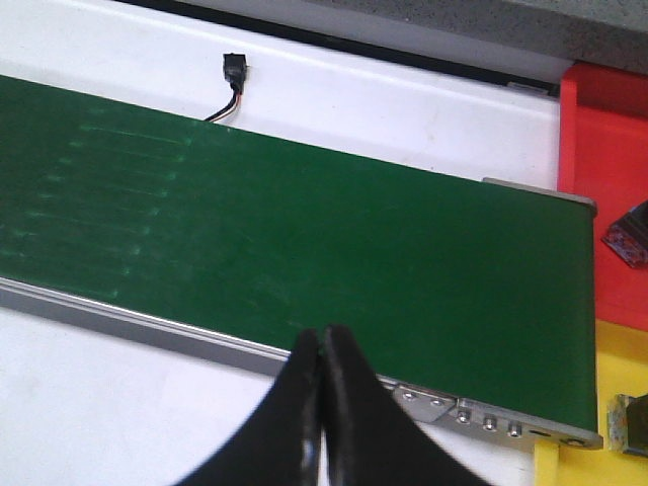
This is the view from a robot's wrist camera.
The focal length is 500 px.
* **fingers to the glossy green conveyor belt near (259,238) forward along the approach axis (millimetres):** 199
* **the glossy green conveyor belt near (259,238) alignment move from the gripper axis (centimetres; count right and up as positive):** -4.4, -4.5
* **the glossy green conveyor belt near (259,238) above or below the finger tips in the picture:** above
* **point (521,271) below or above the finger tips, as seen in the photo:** above
